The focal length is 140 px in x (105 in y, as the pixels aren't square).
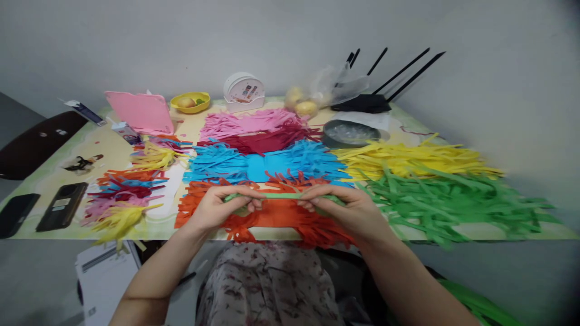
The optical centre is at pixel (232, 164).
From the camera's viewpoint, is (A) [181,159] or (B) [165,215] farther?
(A) [181,159]

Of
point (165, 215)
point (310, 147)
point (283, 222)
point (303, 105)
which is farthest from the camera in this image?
point (303, 105)

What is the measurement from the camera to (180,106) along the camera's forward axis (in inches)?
26.02

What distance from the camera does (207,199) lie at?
218mm

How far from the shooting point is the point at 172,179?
1.491 feet

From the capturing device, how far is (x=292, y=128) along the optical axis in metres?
0.503

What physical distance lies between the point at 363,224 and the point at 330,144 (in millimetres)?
396

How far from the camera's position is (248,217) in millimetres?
338

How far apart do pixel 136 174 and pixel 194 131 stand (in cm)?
35.4

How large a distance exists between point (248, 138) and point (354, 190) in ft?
1.332

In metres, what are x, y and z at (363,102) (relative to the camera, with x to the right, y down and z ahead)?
(0.564, -0.354, 0.623)

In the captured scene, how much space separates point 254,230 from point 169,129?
55.5 cm

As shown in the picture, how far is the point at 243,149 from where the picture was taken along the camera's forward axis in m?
0.508

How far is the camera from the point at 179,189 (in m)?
0.432

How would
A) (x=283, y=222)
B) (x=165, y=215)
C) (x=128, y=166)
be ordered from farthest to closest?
(x=128, y=166)
(x=165, y=215)
(x=283, y=222)

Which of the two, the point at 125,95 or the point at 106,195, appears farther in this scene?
the point at 125,95

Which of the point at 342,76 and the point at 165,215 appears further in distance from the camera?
the point at 342,76

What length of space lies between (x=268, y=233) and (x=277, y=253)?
18.3 cm

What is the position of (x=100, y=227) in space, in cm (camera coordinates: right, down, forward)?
(-32.3, 20.8, 35.2)

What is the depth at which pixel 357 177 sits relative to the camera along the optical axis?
42.0 centimetres

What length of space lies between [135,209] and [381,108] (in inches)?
40.26

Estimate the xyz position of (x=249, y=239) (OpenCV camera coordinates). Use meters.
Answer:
(0.037, 0.228, 0.326)

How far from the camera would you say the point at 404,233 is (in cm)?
32.5
